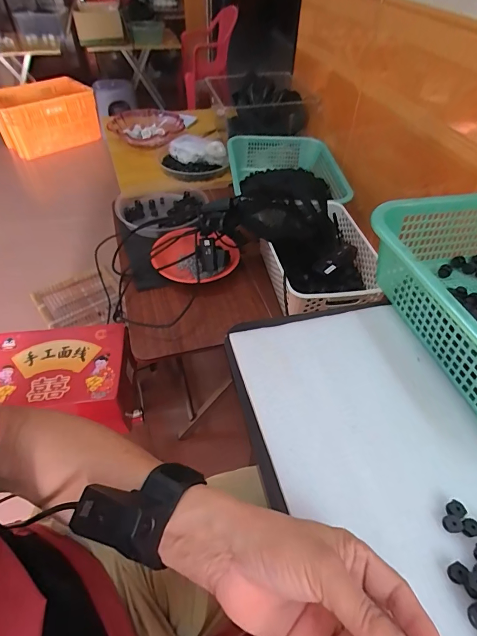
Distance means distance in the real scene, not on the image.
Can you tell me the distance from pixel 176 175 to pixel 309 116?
0.488m

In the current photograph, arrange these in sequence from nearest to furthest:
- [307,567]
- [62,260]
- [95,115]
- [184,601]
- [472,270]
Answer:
[307,567], [184,601], [472,270], [62,260], [95,115]

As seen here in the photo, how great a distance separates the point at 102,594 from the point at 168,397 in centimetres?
80.2

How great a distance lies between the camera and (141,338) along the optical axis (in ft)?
2.348

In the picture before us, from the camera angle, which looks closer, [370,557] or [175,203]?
[370,557]

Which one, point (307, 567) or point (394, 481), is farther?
point (394, 481)

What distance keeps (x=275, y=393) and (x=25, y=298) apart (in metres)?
1.625

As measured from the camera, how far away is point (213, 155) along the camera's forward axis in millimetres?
1142

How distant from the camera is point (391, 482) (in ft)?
1.126

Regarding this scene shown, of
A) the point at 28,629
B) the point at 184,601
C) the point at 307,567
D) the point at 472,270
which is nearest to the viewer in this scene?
the point at 307,567

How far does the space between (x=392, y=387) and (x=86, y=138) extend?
241.4cm

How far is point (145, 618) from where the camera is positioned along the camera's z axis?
0.374 metres

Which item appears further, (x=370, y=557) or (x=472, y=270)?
(x=472, y=270)

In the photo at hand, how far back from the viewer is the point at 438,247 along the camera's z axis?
1.782 feet

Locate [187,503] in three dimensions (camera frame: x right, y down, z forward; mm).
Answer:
(-37, 133, 270)

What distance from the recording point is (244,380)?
41.3 centimetres

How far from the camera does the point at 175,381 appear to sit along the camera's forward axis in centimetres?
119.8

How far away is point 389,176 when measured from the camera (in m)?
1.103

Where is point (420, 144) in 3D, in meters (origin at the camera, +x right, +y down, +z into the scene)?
(0.491, -0.469, 1.015)

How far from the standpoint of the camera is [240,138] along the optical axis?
113.9 cm

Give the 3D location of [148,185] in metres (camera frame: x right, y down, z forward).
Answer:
(-0.266, -0.394, 1.112)

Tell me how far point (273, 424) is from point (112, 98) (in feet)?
8.725

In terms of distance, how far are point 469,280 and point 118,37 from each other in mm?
2549
